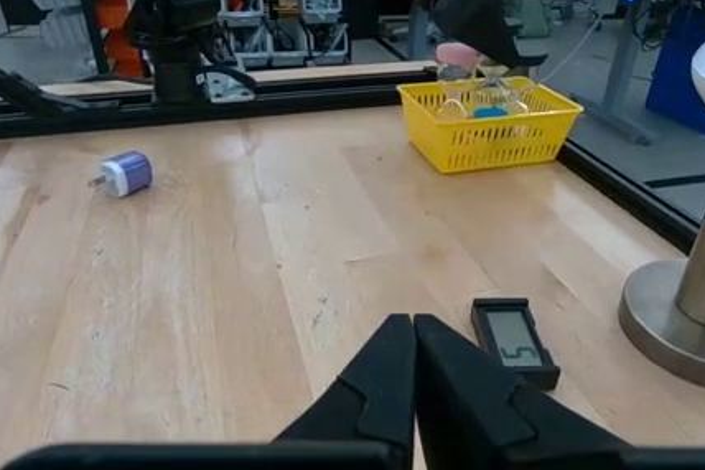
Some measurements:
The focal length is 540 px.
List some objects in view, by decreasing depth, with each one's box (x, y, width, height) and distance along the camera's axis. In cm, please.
- yellow plastic basket: [399, 78, 184, 95], 50.9 cm
- black digital timer: [471, 298, 89, 93], 31.4 cm

